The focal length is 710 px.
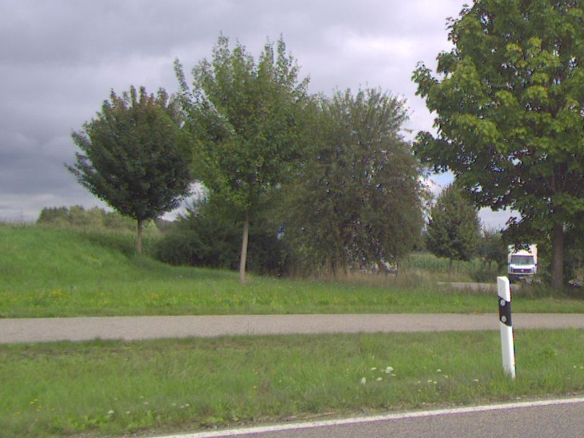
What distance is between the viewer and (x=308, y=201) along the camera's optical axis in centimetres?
3184

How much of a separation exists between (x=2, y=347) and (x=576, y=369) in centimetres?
590

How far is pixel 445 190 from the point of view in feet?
174

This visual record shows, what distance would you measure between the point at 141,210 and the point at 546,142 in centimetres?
1905

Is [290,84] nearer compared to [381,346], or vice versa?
[381,346]

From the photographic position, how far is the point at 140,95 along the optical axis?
2997cm

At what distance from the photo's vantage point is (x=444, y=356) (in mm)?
8048

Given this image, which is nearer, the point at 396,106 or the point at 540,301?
the point at 540,301

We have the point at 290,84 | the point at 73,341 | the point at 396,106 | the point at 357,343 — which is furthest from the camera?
the point at 396,106

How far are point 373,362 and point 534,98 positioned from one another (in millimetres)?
10862

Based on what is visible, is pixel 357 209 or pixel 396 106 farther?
pixel 396 106

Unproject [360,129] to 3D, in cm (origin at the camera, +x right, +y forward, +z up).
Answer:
(285, 2937, 353)

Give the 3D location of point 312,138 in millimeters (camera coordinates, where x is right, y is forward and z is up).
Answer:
(665, 22309, 2390)

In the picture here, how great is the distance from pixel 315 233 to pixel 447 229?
26.0 meters

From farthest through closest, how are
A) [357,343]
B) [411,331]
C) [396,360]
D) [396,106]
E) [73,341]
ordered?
[396,106] > [411,331] > [357,343] > [73,341] > [396,360]

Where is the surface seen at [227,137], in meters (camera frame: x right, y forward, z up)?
(-1.69, 20.10, 2.14)

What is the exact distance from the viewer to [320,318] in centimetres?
1081

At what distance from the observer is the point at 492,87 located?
16.9 meters

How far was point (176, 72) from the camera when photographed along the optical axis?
21.9m

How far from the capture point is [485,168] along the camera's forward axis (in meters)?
17.8

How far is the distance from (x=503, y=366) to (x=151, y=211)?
25.3 meters

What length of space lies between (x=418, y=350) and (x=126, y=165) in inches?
838

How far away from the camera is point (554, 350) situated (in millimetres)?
8680
